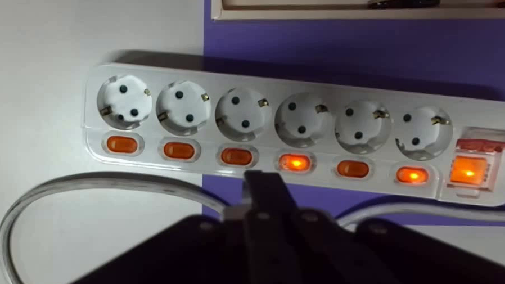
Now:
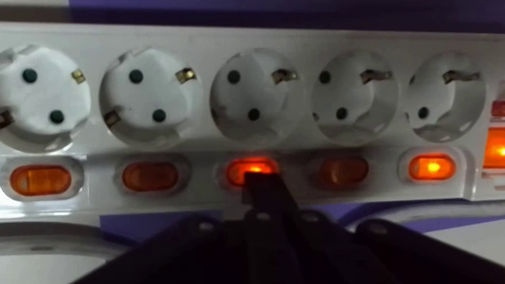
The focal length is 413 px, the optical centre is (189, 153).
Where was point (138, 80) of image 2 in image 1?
[236, 102]
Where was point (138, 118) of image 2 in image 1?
[234, 123]
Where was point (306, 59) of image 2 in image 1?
[334, 101]
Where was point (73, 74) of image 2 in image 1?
[202, 96]
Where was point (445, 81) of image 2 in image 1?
[433, 122]
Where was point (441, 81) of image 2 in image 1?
[429, 122]
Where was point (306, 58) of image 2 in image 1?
[334, 101]
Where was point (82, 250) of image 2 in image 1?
[190, 195]
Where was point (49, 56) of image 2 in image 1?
[190, 85]
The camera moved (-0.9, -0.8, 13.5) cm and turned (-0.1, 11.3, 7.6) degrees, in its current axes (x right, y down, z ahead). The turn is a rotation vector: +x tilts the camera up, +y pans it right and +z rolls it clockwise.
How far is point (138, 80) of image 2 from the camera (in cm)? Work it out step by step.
In image 1: (236, 102)
Lens distortion: small
Corrected for the turn = (236, 102) rotated by (0.1, -11.3, -7.6) degrees = (147, 101)
Disparity in y = 101 - 80 = 21 px
Pixels from centre = 101 - 153 = -52 px
Depth = (focal length * move down - pixels from centre * move ahead) / disparity = (413 * (-0.8) - (-52) * 13.5) / 21 = (-330.4 - (-702)) / 21 = 371.6 / 21 = 17.7 cm
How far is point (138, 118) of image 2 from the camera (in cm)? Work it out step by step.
In image 1: (234, 123)
Lens distortion: small
Corrected for the turn = (234, 123) rotated by (0.1, -11.3, -7.6) degrees = (148, 122)
Disparity in x = 148 - 138 = 10 px
Pixels from centre = 148 - 189 = -41 px
Depth = (focal length * move right - pixels from centre * move ahead) / disparity = (413 * (-0.9) - (-41) * 13.5) / 10 = (-371.7 - (-553.5)) / 10 = 181.8 / 10 = 18.2 cm
